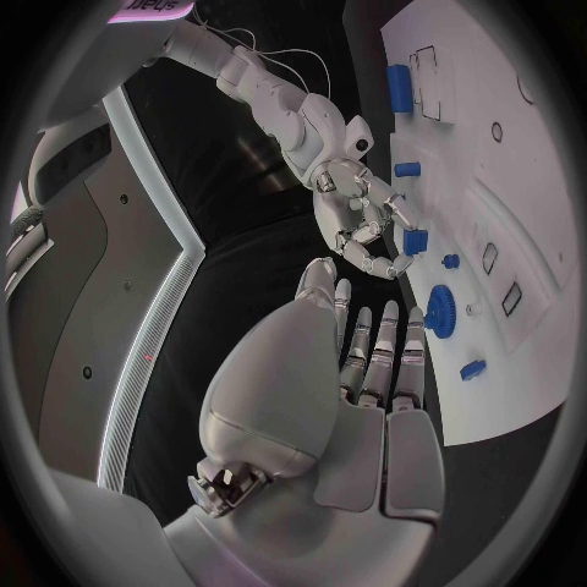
- Depth of the point at (204, 191) from the viewer? Tell me briefly.
- Estimated at 1.097m.
- farther from camera: the point at (393, 151) or the point at (159, 358)? Tell me briefly.
- The point at (159, 358), I'd say.
- I'd like the distance from the camera to the point at (391, 286). Tell me briefly.
- 0.512m.
- What depth would a depth sensor at the camera report for the point at (272, 190)? Tell me briefly.
- About 1.048m from the camera.
- Estimate how far the point at (204, 191) lies from the point at (159, 358) in the physical scene. Tell me briefly.
- It comes to 1.118m.
- Depth reading at the point at (162, 322)? Tell me briefly.
- The point at (162, 322) sits about 1.089m away.
- Between the point at (391, 286) and the point at (185, 185), what's the distance? Tell me briefly.
- Approximately 1.511m.
